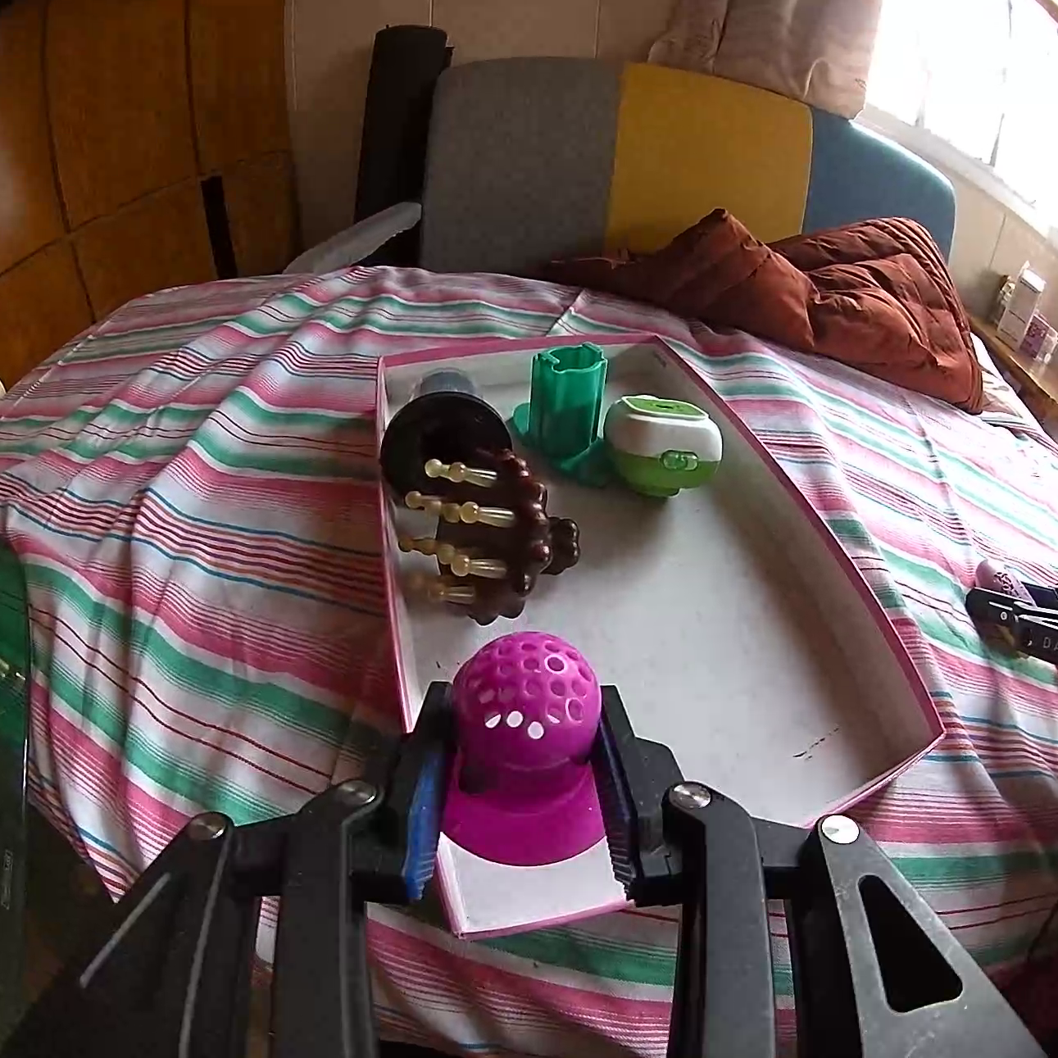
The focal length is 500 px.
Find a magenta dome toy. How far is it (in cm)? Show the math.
Location: (526, 701)
Endpoints: (458, 749), (591, 749)
Size in pixels = 591 − 458 = 133 px
True size ≈ 2.7 cm
Distance from the camera = focal length × true size / size in pixels = 500 × 2.7 / 133 = 10.2 cm
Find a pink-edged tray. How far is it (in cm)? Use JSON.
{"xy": [745, 645], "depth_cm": 19.5}
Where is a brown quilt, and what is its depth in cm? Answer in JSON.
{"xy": [863, 293], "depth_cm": 39.2}
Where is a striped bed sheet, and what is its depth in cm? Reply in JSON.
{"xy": [180, 479], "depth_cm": 24.5}
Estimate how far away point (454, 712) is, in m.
0.102
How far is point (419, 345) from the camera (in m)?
0.356
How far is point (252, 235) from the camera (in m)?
0.926
